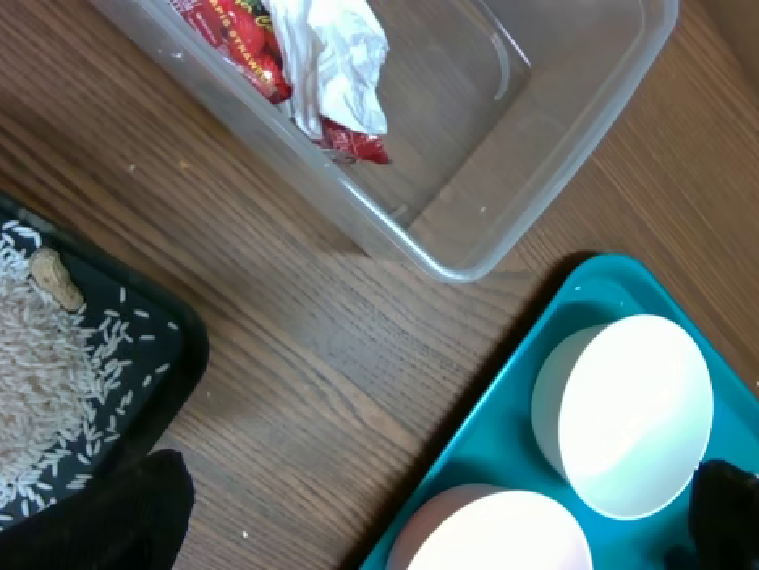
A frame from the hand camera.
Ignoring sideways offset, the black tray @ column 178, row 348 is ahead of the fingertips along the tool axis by 13 cm.
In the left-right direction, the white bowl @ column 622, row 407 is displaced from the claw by 12 cm to the right.
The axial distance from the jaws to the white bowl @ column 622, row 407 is 20 cm.
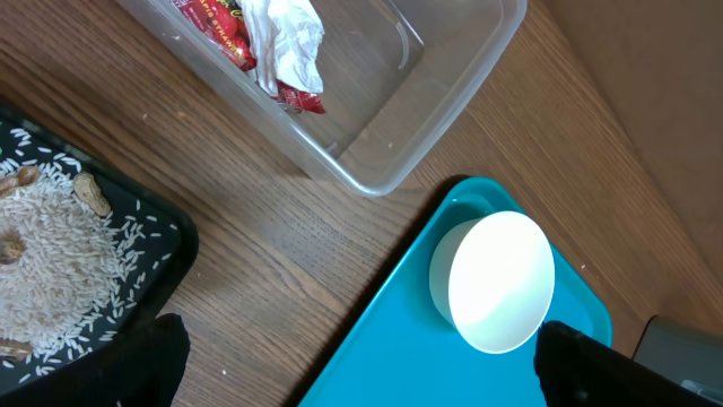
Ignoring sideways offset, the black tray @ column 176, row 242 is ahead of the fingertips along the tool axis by 13 cm.
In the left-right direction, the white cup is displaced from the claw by 12 cm to the right.
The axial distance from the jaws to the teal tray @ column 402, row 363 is 16 cm.
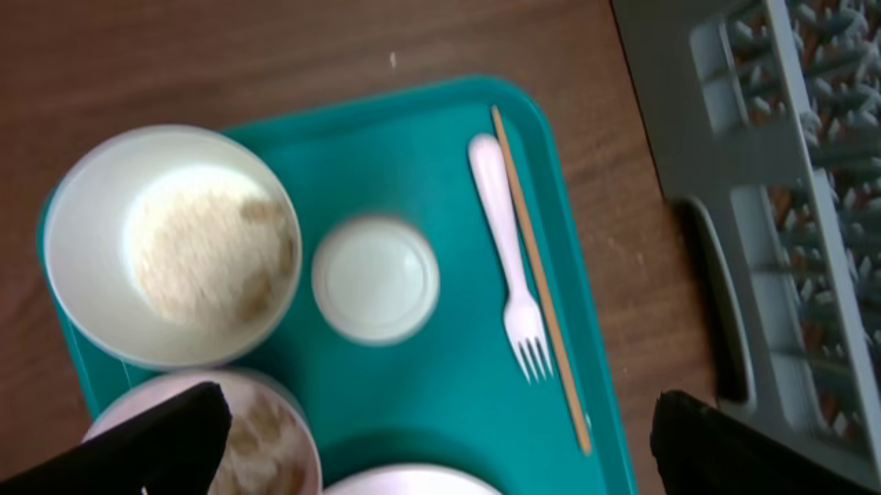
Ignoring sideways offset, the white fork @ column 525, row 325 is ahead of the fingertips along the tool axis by 17 cm.
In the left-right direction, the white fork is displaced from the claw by 6 cm to the right.
